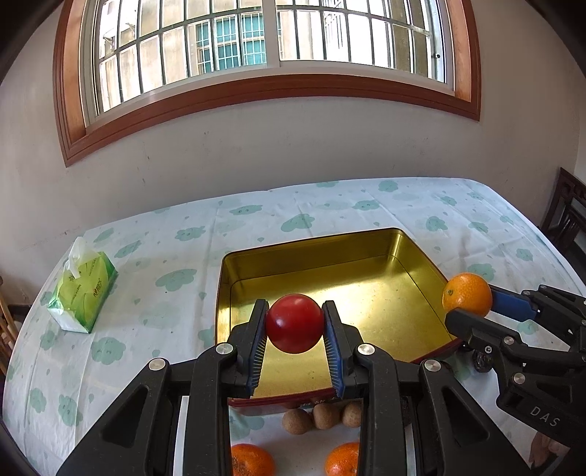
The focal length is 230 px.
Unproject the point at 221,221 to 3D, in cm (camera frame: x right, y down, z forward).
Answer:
(-14.4, -5.2, 42.6)

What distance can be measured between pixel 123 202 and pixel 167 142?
0.864 ft

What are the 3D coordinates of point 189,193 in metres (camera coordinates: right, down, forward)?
(-0.318, -0.166, 0.615)

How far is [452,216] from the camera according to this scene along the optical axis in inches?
15.77

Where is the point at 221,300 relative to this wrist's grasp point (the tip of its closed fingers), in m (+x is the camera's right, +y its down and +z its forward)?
(-0.074, 0.018, 0.088)

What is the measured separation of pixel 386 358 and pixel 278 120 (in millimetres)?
612

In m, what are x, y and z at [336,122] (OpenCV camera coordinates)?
(0.119, -0.358, 0.562)

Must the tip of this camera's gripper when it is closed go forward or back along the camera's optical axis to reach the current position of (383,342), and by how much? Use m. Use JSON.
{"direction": "forward", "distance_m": 0.079}

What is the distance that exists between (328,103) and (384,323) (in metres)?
0.570

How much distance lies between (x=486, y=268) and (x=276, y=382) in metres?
0.356

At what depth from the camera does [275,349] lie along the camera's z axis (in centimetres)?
21.4

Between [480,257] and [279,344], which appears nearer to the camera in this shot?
[279,344]

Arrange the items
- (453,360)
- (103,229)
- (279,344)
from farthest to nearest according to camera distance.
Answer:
(103,229) → (453,360) → (279,344)

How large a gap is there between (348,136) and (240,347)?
25.63 inches

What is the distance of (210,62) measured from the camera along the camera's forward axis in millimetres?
555

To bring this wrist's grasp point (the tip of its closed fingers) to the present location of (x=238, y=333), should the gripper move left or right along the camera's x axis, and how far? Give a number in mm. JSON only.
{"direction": "left", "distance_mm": 24}

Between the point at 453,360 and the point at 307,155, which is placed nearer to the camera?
the point at 453,360

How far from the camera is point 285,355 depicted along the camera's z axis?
0.208 metres

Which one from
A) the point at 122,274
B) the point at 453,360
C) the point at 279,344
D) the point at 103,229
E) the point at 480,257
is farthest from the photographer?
the point at 103,229

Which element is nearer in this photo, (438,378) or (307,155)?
(438,378)

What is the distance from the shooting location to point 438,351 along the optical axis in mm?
146

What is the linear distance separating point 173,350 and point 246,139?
54.2 cm

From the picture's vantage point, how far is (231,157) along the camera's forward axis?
58.0cm

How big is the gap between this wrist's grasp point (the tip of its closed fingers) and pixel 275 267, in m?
0.163

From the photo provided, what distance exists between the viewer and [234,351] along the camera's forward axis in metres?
0.077

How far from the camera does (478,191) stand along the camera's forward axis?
1.660ft

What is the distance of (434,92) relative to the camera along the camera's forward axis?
0.502 m
